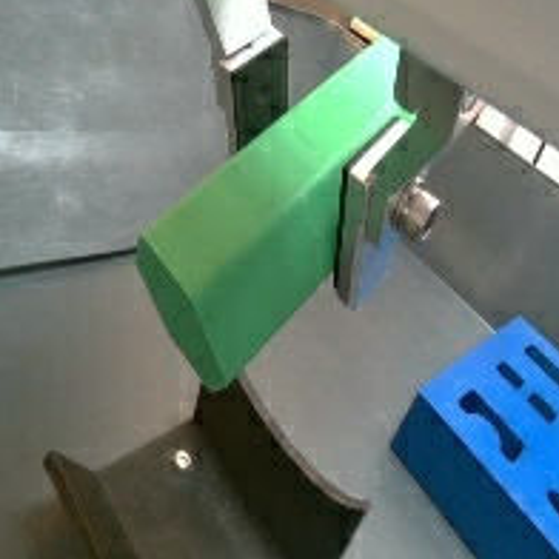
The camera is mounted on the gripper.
lens-to-point at x=477, y=221 distance	57.9 centimeters.
distance between the point at x=243, y=509 and the point at x=229, y=389	5.6 centimeters.
range the point at x=477, y=221 to the point at x=255, y=203	53.8 centimeters.
range the point at x=263, y=409 to the point at x=400, y=454	15.2 centimeters.
closest between the point at x=243, y=509 and the point at x=255, y=203	The point at x=255, y=203.
camera range to the point at x=263, y=409	25.7 centimeters.
the point at x=229, y=389 depth value	26.9 centimeters.
